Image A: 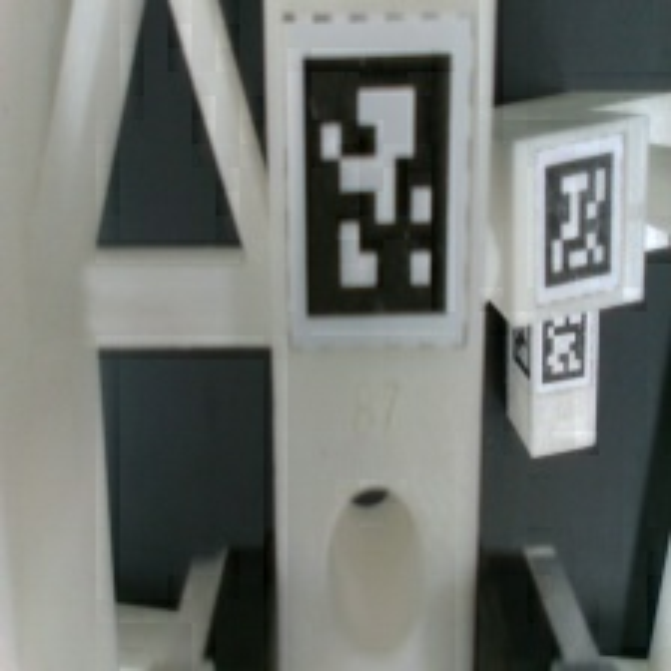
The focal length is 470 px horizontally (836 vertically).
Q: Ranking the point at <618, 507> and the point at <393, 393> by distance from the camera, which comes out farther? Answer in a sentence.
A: The point at <618, 507> is the farther one.
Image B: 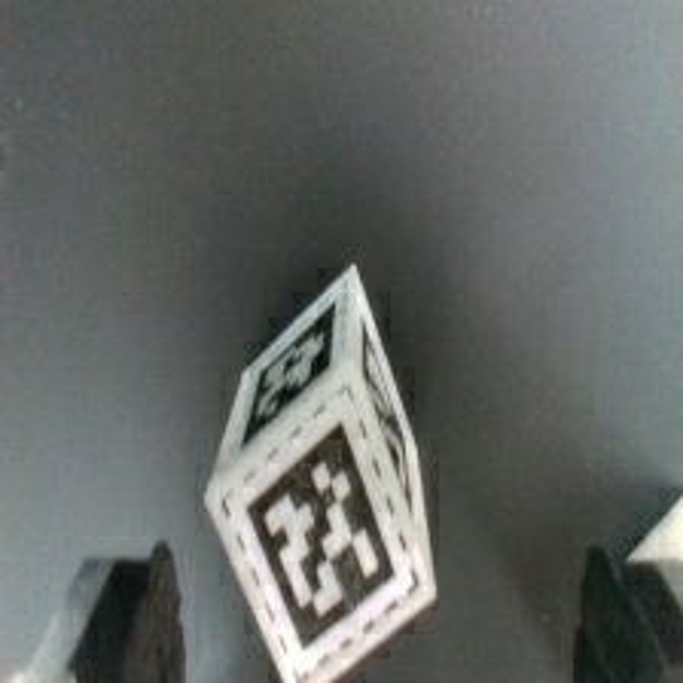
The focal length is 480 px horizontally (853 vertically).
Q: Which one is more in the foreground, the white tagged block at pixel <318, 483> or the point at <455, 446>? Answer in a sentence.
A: The white tagged block at pixel <318, 483> is the nearer one.
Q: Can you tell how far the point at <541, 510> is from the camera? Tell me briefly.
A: Roughly 11.9 centimetres from the viewpoint.
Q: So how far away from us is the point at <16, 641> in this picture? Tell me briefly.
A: Maybe 13.0 centimetres.
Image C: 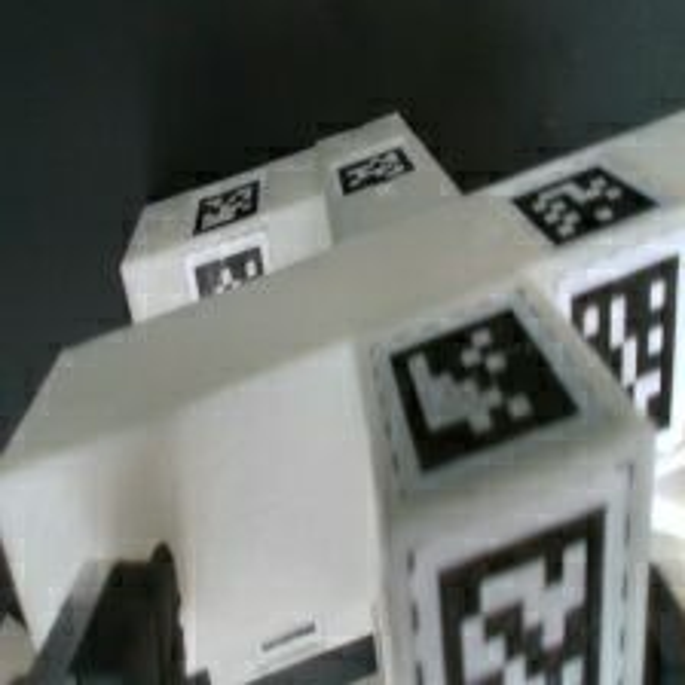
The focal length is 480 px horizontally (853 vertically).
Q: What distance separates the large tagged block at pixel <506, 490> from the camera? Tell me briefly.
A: 5.4 centimetres from the camera.
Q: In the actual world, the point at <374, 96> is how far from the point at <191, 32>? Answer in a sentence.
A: I'd say 6.3 centimetres.
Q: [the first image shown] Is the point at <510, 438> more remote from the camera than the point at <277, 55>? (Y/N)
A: Y
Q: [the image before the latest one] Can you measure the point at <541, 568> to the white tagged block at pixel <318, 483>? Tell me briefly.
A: Straight line: 6.9 centimetres.
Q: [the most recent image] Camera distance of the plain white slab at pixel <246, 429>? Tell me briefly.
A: Close to 8.0 centimetres.
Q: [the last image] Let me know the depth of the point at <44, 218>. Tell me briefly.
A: Around 16.6 centimetres.
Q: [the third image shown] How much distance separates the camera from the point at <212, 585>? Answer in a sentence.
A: It's 8.5 centimetres away.
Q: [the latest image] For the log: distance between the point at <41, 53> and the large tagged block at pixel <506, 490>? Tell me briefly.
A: Looks like 16.6 centimetres.
